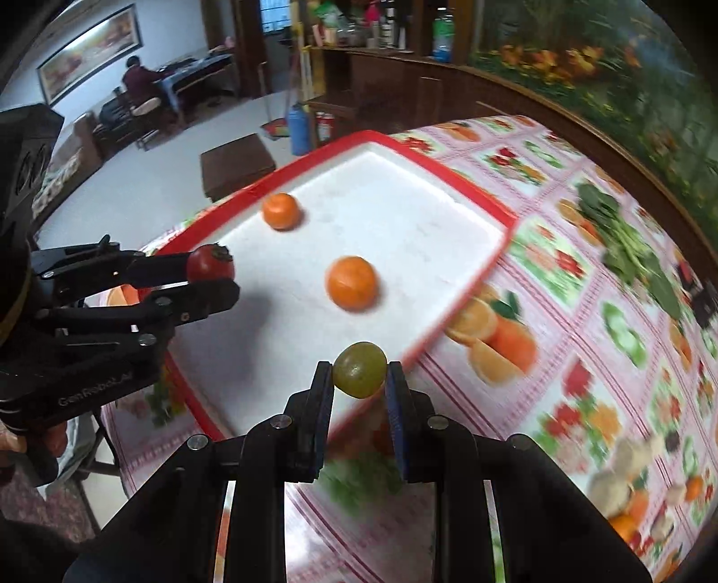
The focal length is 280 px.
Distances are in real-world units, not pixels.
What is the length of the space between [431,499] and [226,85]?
436.6cm

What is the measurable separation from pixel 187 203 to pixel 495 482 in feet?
6.486

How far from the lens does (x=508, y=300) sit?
0.683 feet

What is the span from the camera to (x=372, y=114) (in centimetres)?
115.9

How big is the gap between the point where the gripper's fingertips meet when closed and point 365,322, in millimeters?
69

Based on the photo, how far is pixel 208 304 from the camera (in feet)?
0.411

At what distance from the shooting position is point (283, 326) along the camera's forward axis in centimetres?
19.2

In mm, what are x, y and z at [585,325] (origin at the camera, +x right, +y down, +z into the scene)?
(214, 24, 191)

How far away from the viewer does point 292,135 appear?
1.578 metres

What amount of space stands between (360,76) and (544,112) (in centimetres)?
101.1

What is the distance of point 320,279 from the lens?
0.213m

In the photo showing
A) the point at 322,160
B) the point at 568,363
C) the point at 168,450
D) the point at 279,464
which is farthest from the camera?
the point at 322,160

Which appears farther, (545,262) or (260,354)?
(545,262)

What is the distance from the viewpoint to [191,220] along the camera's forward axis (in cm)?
25.2

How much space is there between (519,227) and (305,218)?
0.224 meters

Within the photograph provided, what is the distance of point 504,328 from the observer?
0.641ft

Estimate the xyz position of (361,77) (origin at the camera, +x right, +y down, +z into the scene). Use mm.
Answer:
(25, -1259, 1192)

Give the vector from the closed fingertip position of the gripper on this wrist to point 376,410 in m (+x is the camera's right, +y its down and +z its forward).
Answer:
(0.012, 0.035, 0.038)

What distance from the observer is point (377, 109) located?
1.163m

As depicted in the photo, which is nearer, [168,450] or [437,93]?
[168,450]

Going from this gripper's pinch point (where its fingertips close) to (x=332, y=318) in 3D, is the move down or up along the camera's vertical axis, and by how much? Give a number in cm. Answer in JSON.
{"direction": "up", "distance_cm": 2.3}

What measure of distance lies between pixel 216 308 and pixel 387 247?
14.7 cm

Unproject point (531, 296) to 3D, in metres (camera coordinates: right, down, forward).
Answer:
(0.155, -0.003, 0.210)

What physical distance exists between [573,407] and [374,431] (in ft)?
0.527

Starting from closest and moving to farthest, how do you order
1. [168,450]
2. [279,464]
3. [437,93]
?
1. [279,464]
2. [168,450]
3. [437,93]

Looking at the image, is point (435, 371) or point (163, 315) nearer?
point (163, 315)

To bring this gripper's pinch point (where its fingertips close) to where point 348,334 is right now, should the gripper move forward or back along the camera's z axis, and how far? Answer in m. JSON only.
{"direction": "forward", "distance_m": 0.061}
